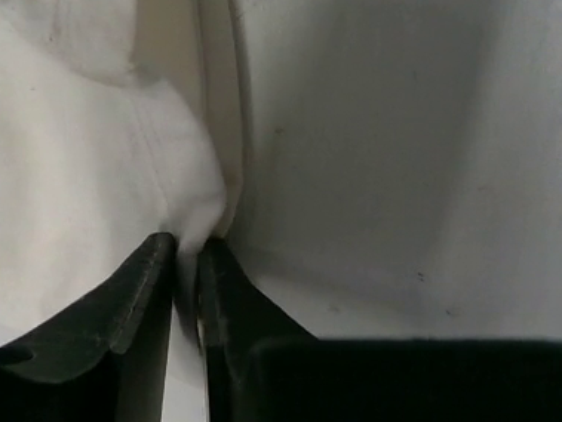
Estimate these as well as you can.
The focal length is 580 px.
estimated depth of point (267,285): 15.1 cm
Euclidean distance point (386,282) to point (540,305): 3.1 cm
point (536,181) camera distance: 11.4 cm
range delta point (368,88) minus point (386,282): -2.4 cm
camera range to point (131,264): 11.8 cm
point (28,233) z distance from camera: 16.0 cm
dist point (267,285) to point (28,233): 7.1 cm
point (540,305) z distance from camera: 12.8 cm
